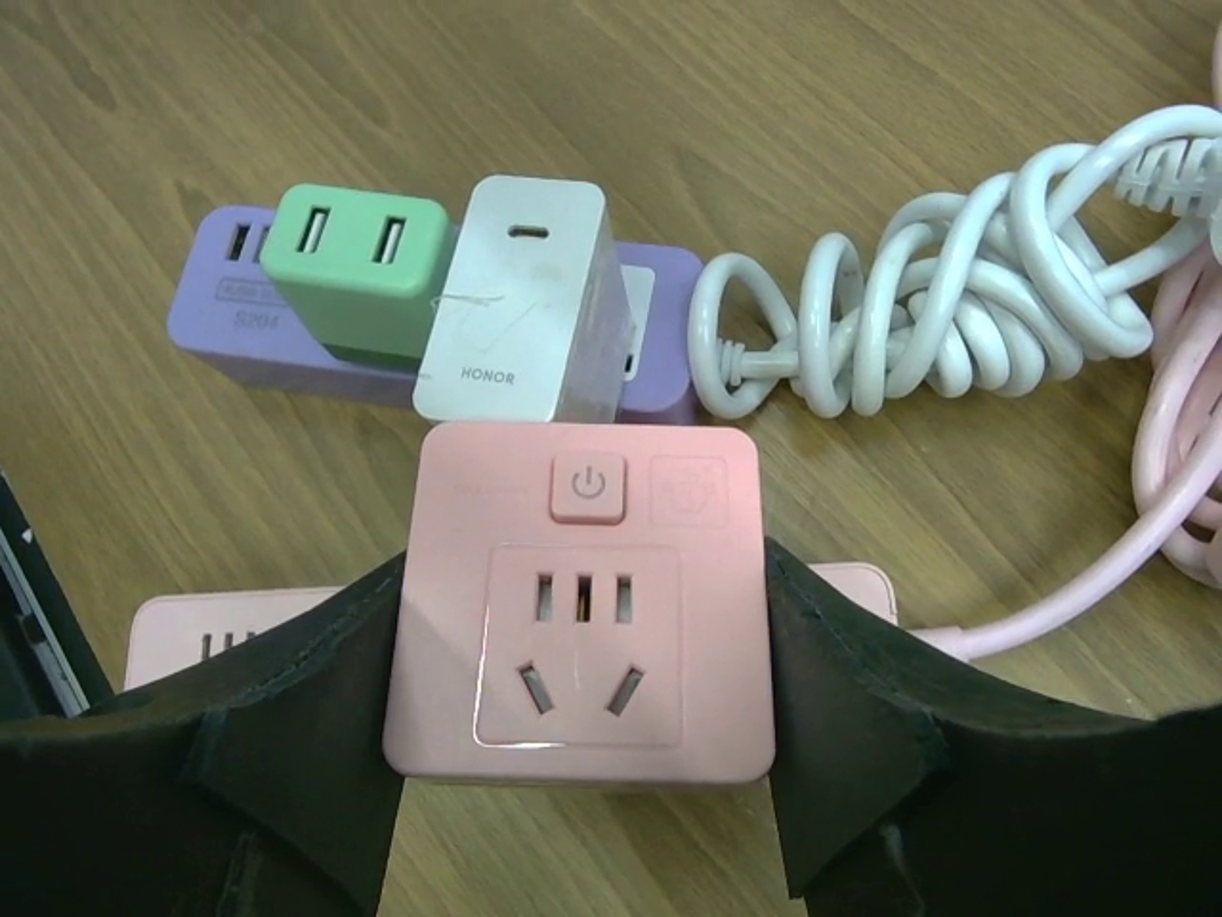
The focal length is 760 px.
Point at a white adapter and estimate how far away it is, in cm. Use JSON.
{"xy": [531, 325], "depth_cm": 14.7}
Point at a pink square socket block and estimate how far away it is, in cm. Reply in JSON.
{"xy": [583, 639], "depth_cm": 11.6}
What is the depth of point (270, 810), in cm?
8.0
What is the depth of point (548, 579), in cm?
12.0
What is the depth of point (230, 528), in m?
0.238
